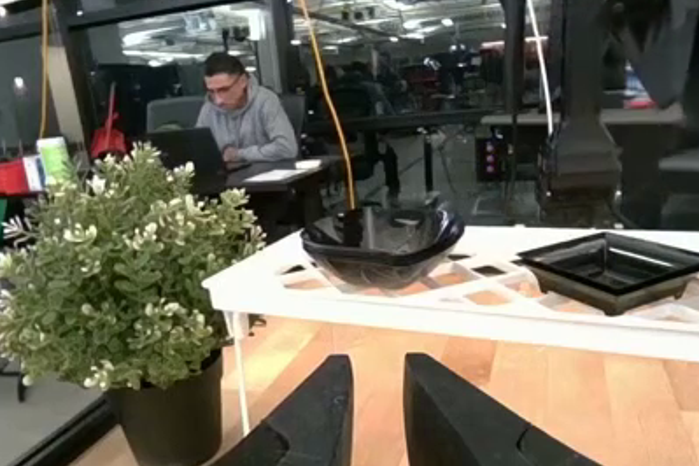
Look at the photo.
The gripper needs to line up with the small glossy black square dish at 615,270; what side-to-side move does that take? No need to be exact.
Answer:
Right 123 millimetres
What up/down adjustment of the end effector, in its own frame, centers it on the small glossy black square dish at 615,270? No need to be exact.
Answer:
Down 29 millimetres
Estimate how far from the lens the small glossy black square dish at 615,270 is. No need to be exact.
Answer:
263 millimetres
